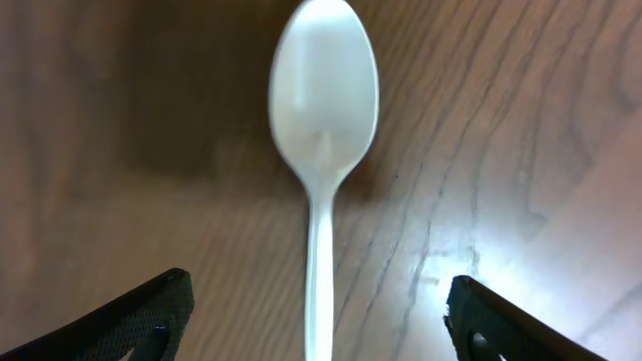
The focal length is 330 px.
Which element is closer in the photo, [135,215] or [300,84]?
[300,84]

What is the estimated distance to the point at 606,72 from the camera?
11.3 centimetres

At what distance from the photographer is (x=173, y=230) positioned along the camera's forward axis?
0.138 metres

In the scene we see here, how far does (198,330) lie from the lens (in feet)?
0.487

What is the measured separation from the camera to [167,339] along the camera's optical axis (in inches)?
3.26

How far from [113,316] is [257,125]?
3.19 inches

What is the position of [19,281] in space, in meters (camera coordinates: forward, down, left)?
(0.149, 0.047, 0.138)

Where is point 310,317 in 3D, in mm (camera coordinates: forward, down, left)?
(142, 61, 3)

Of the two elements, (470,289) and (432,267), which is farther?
(432,267)

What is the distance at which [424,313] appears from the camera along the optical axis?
0.138 m

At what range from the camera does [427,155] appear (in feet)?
0.407

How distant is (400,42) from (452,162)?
0.160ft

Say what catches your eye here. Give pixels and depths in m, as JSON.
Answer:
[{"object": "white spoon", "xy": [323, 100], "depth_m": 0.116}]

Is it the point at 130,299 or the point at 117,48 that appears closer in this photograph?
the point at 130,299

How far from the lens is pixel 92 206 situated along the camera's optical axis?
0.455 feet

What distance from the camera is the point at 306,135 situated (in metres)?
0.120

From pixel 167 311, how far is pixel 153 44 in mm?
97

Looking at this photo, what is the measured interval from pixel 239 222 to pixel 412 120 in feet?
0.263
